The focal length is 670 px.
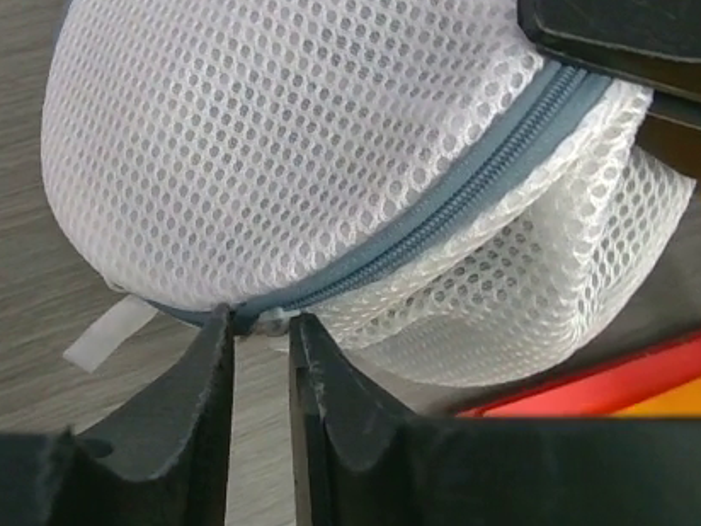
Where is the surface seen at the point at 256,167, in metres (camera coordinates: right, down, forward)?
(-0.022, -0.022, 0.153)

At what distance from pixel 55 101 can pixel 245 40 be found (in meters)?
0.07

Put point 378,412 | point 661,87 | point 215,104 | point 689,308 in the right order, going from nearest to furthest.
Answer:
point 378,412, point 661,87, point 215,104, point 689,308

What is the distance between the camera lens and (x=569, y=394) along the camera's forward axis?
307 mm

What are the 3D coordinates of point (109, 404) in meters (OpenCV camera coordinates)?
(-0.099, 0.058, 0.268)

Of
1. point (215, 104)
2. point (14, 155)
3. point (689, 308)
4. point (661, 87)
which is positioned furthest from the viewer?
point (689, 308)

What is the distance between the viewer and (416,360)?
0.625 feet

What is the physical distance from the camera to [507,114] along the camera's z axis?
0.432 feet

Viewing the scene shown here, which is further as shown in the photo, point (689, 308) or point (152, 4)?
point (689, 308)

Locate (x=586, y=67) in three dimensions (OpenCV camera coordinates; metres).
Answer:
(0.044, -0.037, 0.130)

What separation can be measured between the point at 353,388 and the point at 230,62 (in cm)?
9.4

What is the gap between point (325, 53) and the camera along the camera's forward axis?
14.9cm

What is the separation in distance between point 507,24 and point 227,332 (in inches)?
3.19

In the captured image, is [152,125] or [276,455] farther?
[276,455]

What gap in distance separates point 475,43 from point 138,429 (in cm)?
9.7

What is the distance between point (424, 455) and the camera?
3.8 centimetres

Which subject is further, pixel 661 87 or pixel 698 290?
pixel 698 290

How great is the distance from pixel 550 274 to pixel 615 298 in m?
0.03

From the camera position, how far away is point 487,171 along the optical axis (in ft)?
0.44

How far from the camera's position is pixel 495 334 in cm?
17.0

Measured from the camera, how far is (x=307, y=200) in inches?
5.79

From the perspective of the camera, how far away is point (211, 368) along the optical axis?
107 mm
